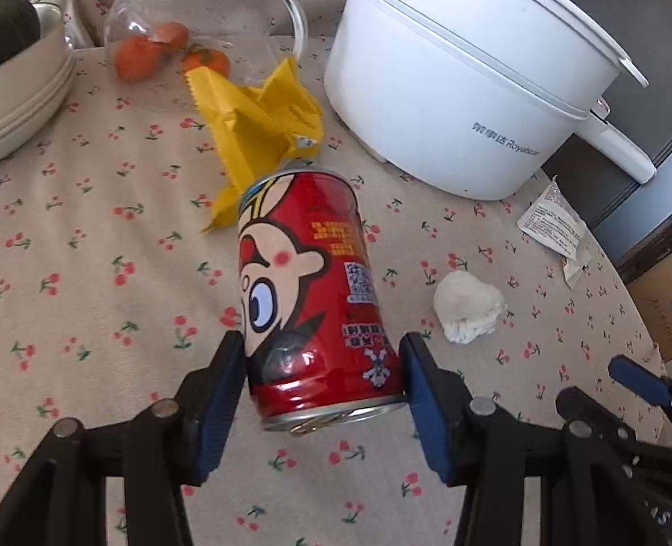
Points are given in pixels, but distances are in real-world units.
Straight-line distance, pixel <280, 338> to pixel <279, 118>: 0.163 m.
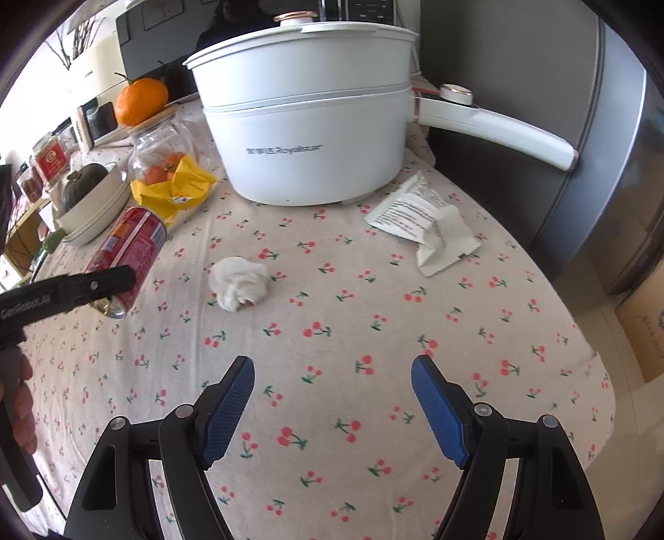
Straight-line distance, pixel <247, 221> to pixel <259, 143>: 0.089 m.
